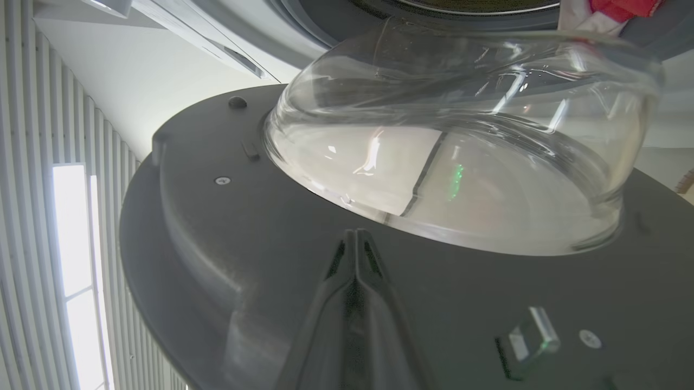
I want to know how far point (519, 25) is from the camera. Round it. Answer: 10 in
